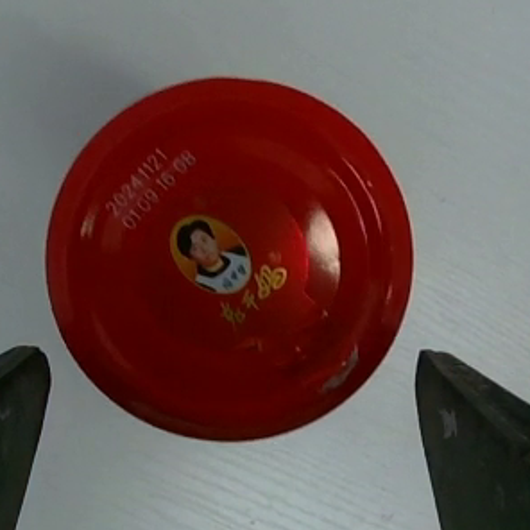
Estimate the distance from the camera to the red lid. Don't use digits. five inches
Is the breadth of the red lid smaller than 5.9 inches? (Y/N) Y
